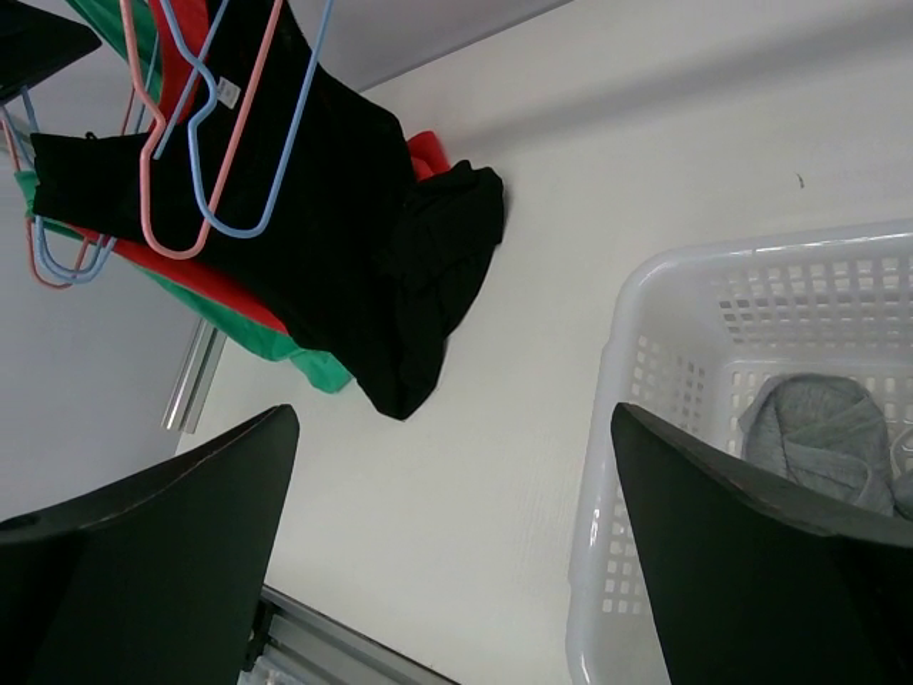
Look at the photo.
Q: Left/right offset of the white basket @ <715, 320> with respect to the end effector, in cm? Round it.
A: Right: 17 cm
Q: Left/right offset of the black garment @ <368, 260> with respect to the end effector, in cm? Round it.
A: Left: 9 cm
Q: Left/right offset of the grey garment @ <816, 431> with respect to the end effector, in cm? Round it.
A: Right: 22 cm
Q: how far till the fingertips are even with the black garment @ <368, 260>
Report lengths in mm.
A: ~340 mm
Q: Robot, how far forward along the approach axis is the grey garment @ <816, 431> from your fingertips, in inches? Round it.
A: ~4 in
